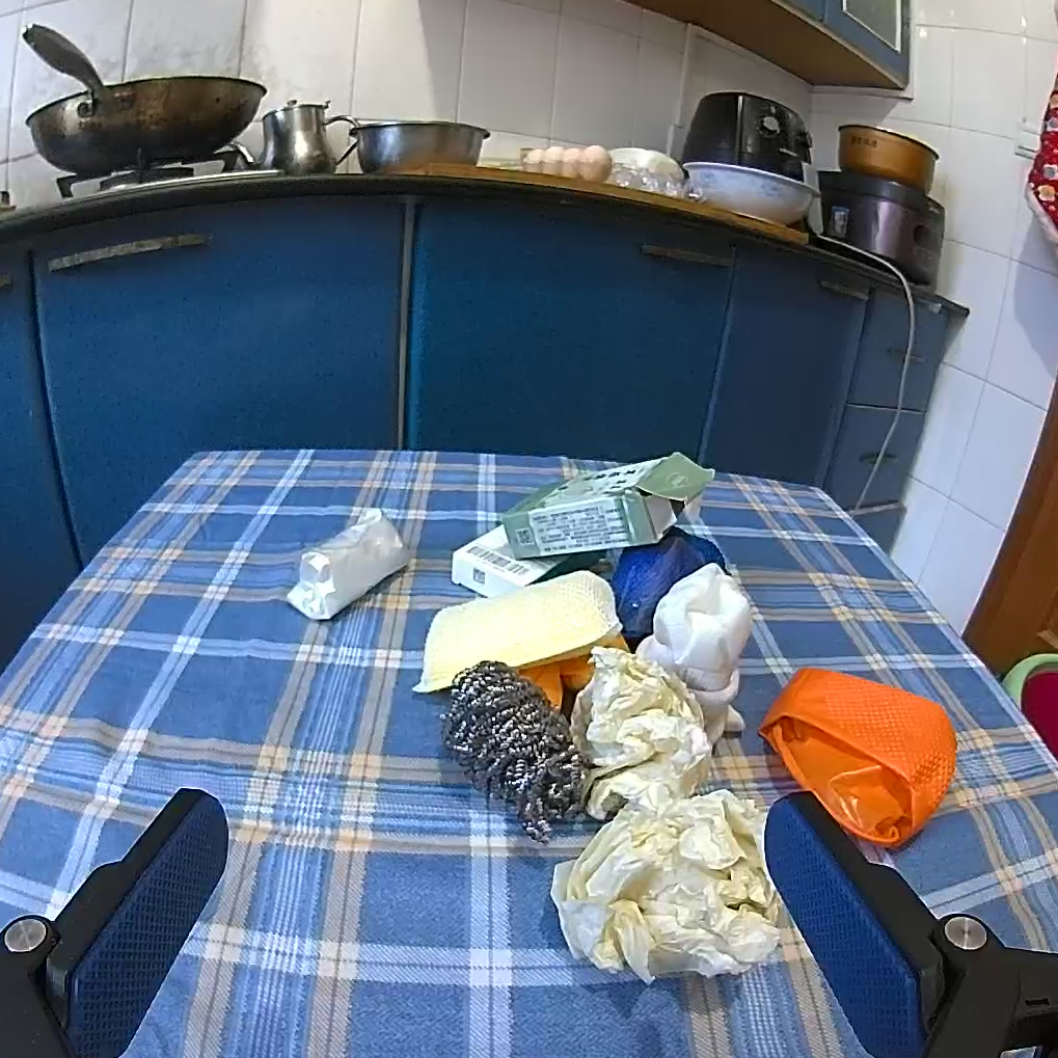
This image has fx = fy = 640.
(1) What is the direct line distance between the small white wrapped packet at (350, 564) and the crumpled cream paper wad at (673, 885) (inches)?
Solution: 8.9 inches
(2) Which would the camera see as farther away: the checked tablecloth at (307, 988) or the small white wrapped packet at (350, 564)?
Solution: The small white wrapped packet
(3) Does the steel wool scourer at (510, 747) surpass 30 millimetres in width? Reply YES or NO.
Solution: YES
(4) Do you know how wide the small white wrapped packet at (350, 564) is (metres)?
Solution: 0.035 metres
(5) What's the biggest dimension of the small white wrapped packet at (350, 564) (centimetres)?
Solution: 7.1 centimetres
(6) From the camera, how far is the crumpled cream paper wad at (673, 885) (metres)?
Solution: 0.167 metres
